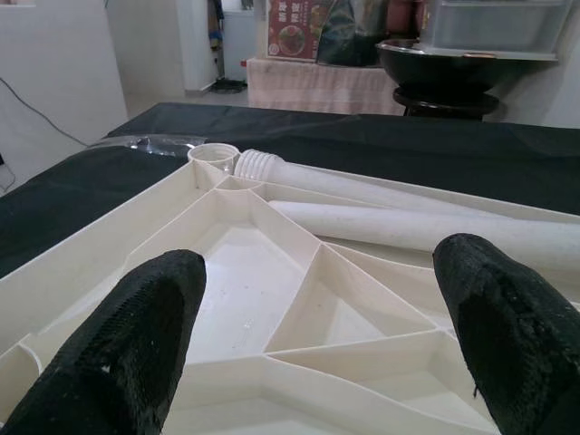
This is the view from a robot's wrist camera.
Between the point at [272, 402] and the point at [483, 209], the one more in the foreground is the point at [272, 402].
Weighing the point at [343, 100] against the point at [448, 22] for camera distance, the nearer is the point at [448, 22].
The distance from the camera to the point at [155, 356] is 7 centimetres.
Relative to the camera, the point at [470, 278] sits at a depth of 8 centimetres.
